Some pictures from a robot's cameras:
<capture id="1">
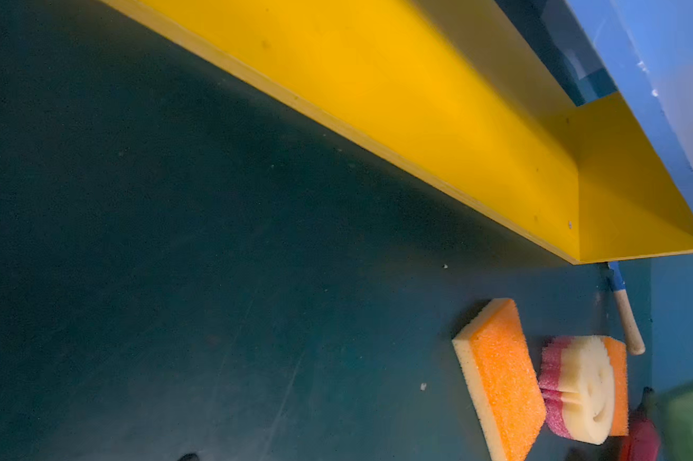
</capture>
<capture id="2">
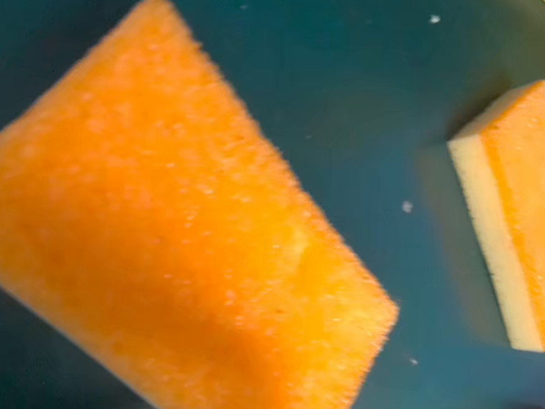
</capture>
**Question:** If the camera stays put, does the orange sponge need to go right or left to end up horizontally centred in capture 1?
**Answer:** left

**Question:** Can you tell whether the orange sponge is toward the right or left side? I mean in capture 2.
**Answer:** left

